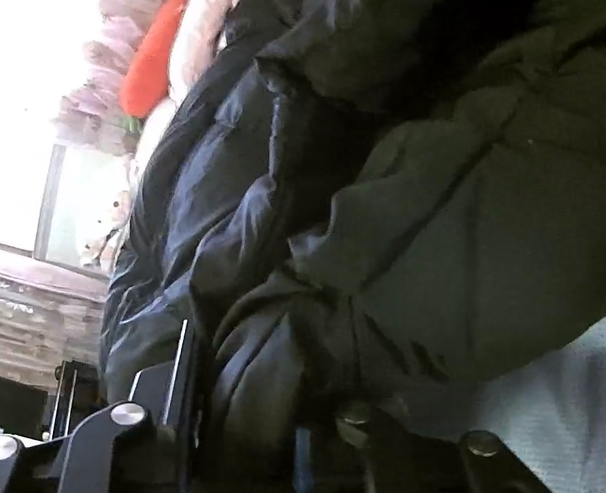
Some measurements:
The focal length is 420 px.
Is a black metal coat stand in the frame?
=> No.
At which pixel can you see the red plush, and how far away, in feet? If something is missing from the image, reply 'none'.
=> <154, 53>, 4.2ft
